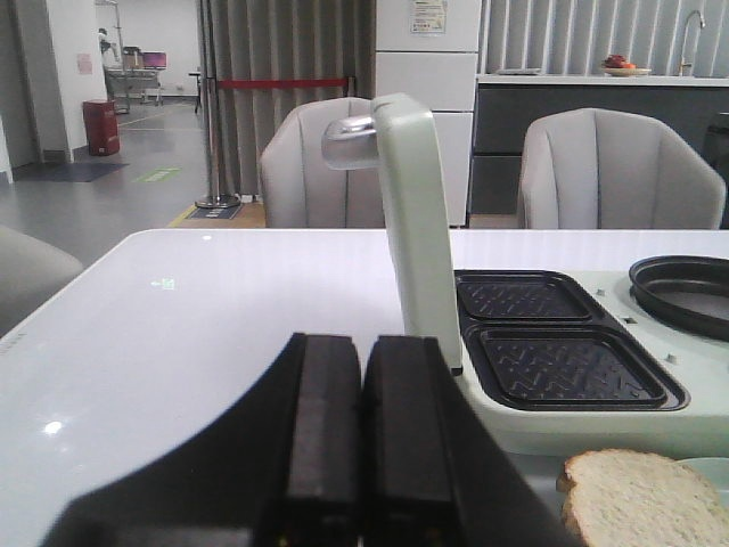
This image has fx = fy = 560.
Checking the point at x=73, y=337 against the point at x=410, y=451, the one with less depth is the point at x=410, y=451.
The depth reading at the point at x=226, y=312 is 638 mm.
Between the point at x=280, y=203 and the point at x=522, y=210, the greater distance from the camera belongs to the point at x=280, y=203.
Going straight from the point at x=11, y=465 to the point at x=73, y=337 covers 198 mm.
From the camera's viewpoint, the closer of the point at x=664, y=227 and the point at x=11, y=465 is the point at x=11, y=465.
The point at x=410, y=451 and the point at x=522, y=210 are 1283 mm apart.
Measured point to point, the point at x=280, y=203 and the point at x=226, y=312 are 954 mm apart.
